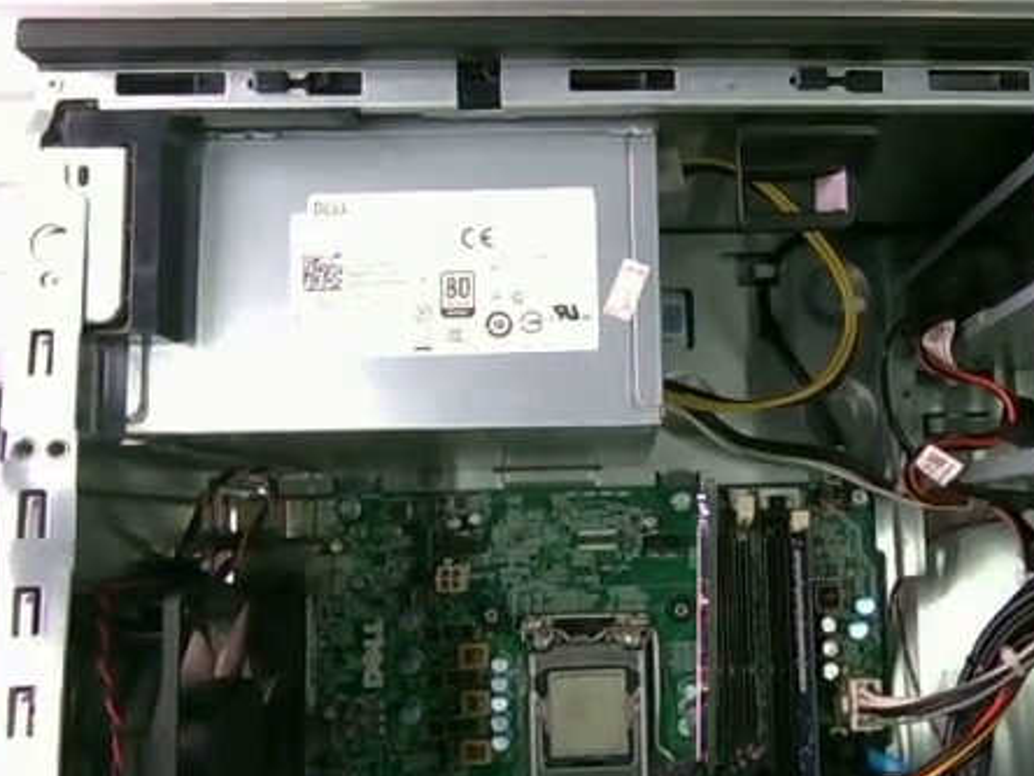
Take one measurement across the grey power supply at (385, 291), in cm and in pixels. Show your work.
Real size ≈ 11.6 cm
Endpoints: (199, 291), (657, 291)
Apparent size = 657 - 199 = 458 px
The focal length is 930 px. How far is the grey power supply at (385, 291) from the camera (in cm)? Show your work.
Distance from the camera = focal length × real size / apparent size = 930 × 11.6 / 458 = 23.6 cm
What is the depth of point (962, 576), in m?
0.387
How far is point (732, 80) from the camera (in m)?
0.233
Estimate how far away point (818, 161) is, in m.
0.244
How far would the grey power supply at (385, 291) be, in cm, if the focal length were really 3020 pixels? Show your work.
Distance from the camera = focal length × real size / apparent size = 3020 × 11.6 / 458 = 76.5 cm
